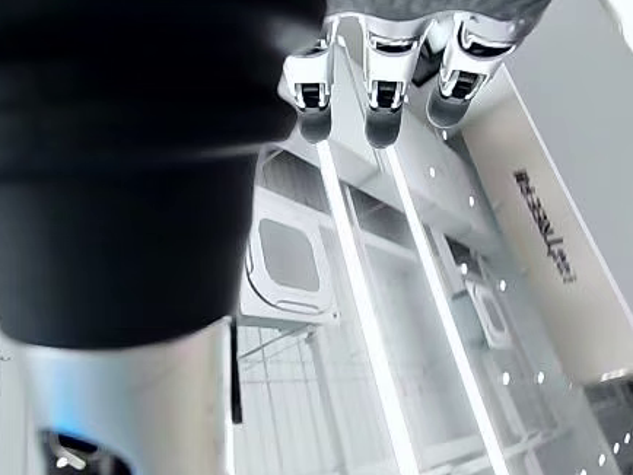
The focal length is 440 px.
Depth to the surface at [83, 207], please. The depth is 0.060 meters.
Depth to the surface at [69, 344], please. The depth is 0.068 meters.
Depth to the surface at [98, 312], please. The depth is 0.067 meters.
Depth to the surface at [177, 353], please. The depth is 0.075 meters.
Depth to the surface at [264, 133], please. The depth is 0.062 meters.
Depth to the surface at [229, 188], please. The depth is 0.071 meters.
